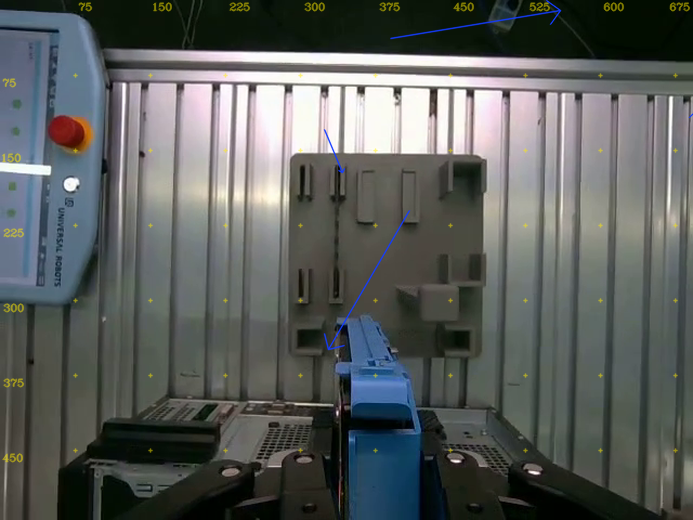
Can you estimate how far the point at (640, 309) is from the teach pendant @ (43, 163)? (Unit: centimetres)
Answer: 65.2
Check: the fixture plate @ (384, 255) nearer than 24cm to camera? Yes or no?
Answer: no
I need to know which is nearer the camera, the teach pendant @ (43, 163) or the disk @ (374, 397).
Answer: disk
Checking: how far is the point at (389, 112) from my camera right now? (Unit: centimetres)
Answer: 47.0
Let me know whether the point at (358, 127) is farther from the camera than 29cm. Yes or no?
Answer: yes
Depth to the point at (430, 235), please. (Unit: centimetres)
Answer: 45.9
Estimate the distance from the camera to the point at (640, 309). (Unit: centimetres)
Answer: 46.7
